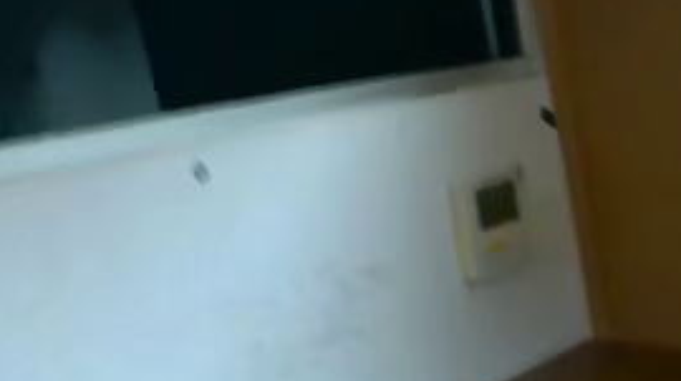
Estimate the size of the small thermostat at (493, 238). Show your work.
True size ≈ 11.9 cm
Endpoints: (485, 179), (498, 274)
Size in pixels = √((498 − 485)² + (274 − 179)²) = 96 px
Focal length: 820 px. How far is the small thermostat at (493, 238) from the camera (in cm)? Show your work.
Depth = focal length × true size ÷ size in pixels = 820 × 11.9 ÷ 96 = 101.6 cm
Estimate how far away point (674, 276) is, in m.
1.019
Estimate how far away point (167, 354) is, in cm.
76.0
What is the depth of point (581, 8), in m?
1.045
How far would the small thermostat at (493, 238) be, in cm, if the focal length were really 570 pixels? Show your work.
Depth = focal length × true size ÷ size in pixels = 570 × 11.9 ÷ 96 = 70.7 cm
